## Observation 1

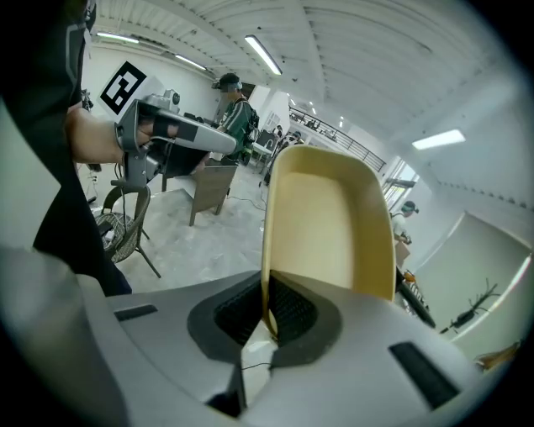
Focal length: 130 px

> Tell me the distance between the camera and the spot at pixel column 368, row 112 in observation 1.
Estimated at 1.82 m.
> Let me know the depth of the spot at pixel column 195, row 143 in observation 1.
0.12 m or so.
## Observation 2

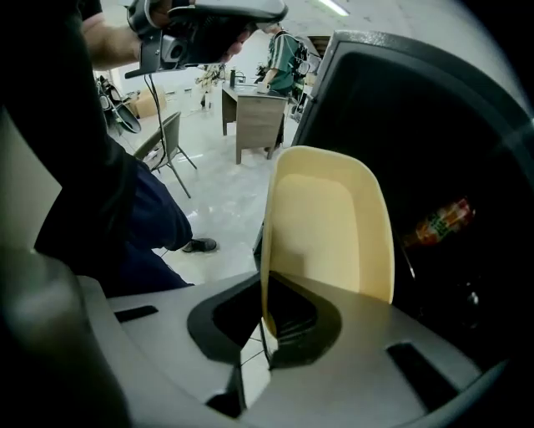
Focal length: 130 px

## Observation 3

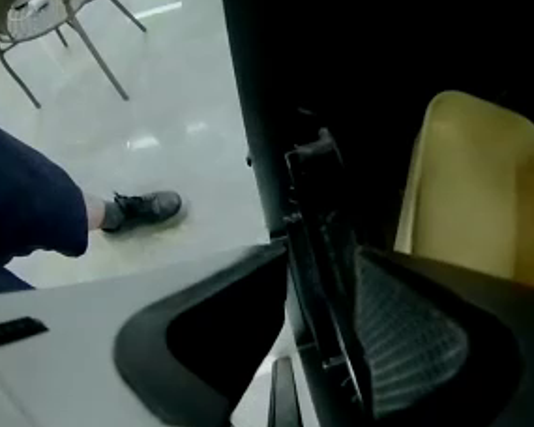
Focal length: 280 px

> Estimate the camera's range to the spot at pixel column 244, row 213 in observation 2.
Estimated at 1.07 m.
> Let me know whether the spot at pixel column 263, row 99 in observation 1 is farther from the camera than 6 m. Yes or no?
no
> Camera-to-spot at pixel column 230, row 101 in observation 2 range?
Approximately 1.25 m.
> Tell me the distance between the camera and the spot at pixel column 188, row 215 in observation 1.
Somewhere near 1.41 m.
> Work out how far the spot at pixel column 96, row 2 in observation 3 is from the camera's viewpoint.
Around 1.24 m.
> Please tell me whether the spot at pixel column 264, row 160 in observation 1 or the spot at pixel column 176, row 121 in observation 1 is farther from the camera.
Looks like the spot at pixel column 264, row 160 in observation 1.
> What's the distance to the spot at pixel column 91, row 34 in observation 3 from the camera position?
Its depth is about 1.17 m.
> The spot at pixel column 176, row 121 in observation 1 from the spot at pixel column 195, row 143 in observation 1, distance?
Best guess: 0.03 m.
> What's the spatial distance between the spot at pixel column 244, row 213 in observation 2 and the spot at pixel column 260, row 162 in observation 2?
About 0.71 m, straight-line.
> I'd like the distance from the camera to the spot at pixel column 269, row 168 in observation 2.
Somewhere near 1.42 m.
